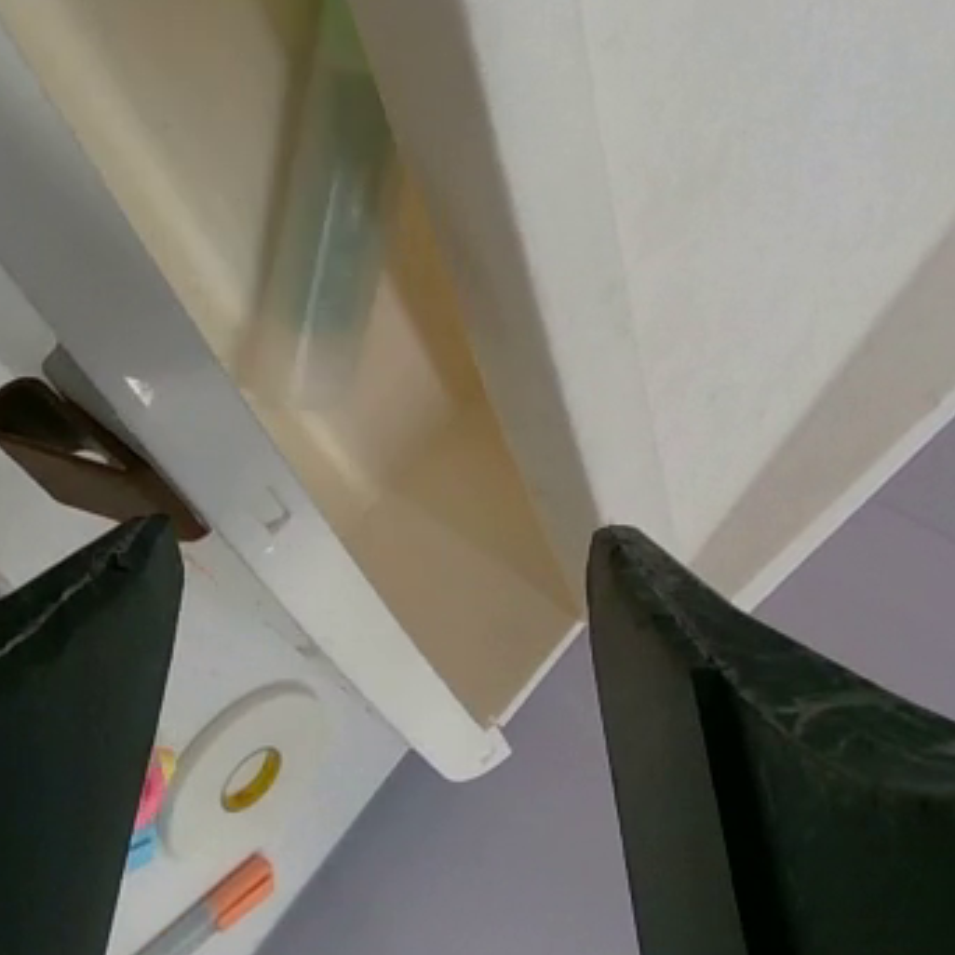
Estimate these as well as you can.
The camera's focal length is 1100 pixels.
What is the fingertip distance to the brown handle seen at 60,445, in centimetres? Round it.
5
